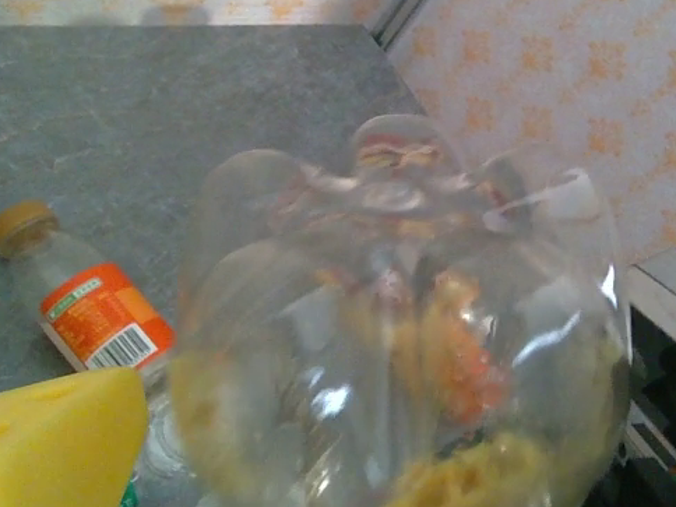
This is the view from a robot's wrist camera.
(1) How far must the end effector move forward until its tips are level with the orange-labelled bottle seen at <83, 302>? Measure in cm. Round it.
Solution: 20 cm.
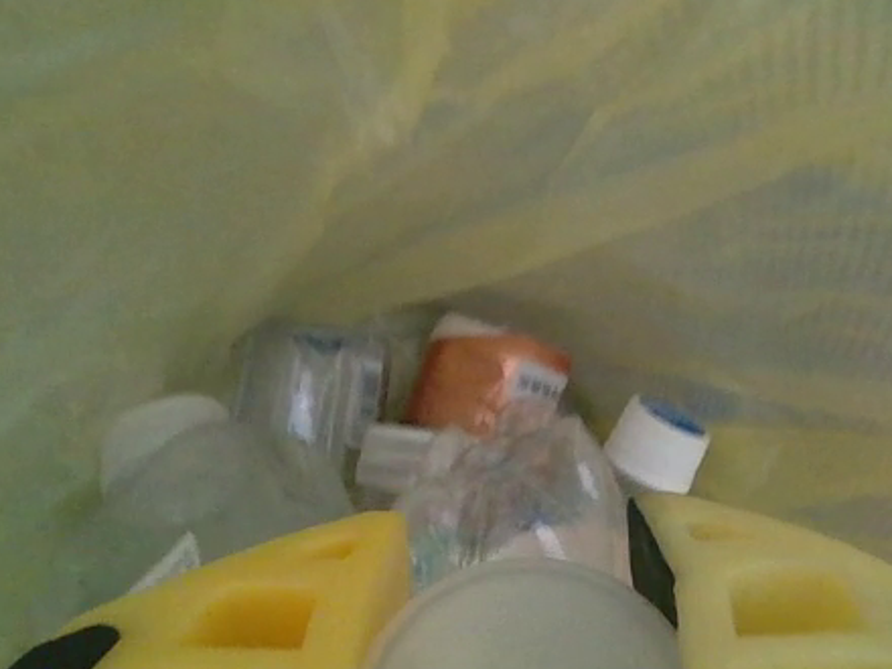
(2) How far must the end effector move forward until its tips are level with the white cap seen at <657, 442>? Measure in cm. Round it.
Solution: 14 cm.
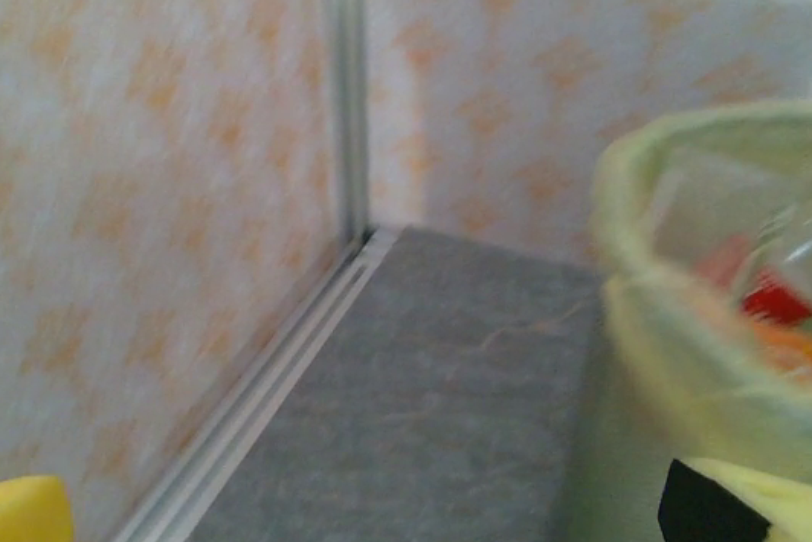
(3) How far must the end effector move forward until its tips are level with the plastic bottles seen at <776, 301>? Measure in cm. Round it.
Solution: 22 cm.
